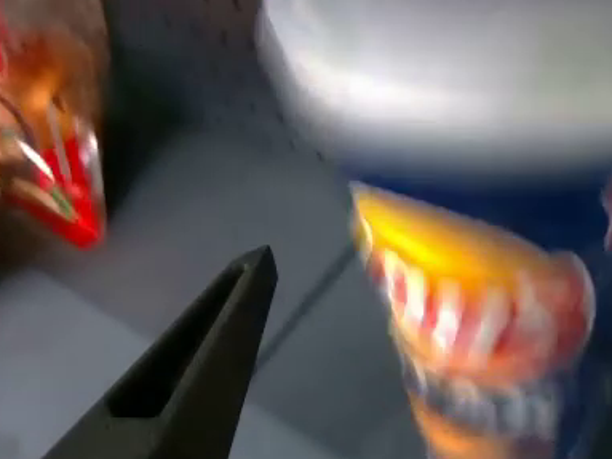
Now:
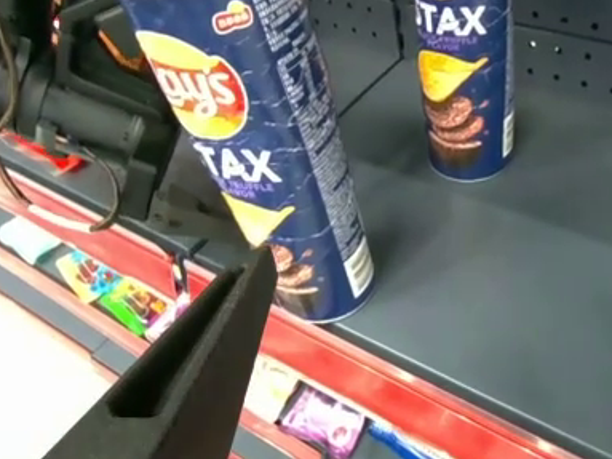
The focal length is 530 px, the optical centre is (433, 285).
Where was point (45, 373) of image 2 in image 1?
hidden
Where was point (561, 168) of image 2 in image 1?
out of view
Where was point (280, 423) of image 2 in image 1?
out of view
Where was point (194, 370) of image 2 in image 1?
on the gripper
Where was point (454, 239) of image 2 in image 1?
out of view
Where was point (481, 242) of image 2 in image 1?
out of view
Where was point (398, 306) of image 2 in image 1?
out of view
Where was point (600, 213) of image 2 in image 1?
out of view
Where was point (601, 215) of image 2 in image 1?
out of view
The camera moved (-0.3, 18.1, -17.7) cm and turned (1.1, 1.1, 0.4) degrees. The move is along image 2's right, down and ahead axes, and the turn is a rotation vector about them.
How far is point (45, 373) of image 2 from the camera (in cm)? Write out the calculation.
Match in image 1: hidden, so can't triangulate
Depth ≈ 137.2 cm
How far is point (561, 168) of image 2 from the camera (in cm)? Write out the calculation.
Match in image 1: out of view, so can't triangulate
Depth ≈ 39.4 cm
